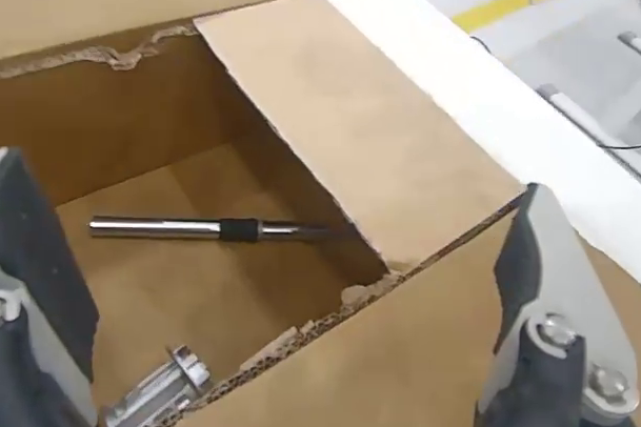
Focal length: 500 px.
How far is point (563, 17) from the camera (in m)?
2.163
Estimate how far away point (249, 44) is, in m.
0.362
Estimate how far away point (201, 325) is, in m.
0.385
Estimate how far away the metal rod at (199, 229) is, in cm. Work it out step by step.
Physical size ~ 21.6 cm
Edges: (88, 228), (338, 232)
Size in the image = sqrt((338 - 88)**2 + (232 - 228)**2) = 250 px
Distance = focal length * physical size / size in the image = 500 * 21.6 / 250 = 43.2 cm
